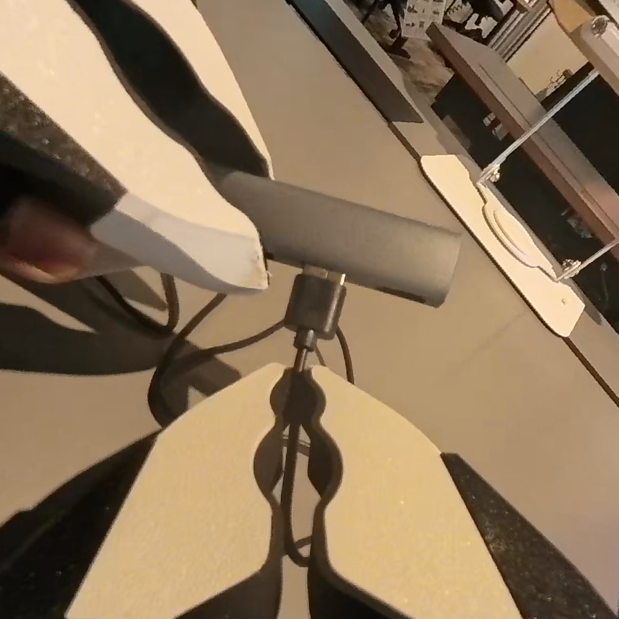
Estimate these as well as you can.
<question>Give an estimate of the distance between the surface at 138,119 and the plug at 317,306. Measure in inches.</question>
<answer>Approximately 2.3 in.</answer>
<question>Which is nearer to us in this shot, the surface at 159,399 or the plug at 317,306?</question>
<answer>The plug at 317,306.</answer>
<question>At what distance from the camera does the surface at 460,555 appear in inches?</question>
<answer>Approximately 2.6 in.</answer>
